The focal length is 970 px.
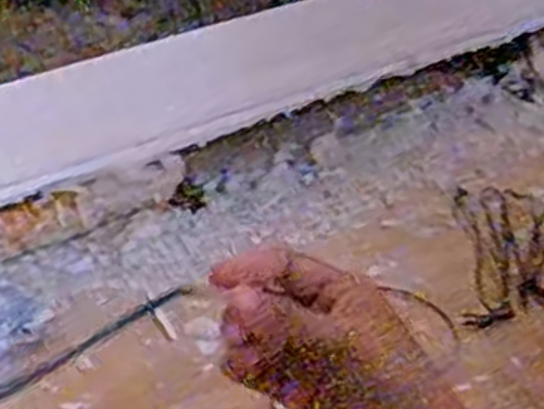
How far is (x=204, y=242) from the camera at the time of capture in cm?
68.6

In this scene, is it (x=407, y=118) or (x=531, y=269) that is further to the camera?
(x=407, y=118)

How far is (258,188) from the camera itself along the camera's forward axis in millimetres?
737

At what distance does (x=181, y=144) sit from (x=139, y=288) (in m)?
0.11

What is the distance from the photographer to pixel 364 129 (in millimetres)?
787

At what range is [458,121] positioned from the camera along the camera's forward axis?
81.4 centimetres

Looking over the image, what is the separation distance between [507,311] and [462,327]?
34mm

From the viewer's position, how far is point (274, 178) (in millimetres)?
743

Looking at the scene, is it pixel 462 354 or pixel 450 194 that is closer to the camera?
pixel 462 354

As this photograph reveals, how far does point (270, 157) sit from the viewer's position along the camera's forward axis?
75.7 centimetres

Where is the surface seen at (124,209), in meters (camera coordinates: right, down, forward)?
(-0.104, 0.004, 0.678)

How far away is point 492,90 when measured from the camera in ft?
2.78

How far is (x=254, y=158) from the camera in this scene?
0.75 m

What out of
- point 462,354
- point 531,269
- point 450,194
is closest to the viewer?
point 462,354

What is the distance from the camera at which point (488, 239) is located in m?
0.69

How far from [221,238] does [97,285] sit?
0.10 metres

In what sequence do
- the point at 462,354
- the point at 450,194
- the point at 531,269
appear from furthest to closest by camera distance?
the point at 450,194 → the point at 531,269 → the point at 462,354

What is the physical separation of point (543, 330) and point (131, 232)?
0.946ft

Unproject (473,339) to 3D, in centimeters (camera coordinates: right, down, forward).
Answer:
(12.9, 8.7, 61.4)

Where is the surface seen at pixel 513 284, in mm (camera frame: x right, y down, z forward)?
(164, 55, 656)

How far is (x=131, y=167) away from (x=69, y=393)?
178 millimetres

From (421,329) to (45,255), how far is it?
0.26m
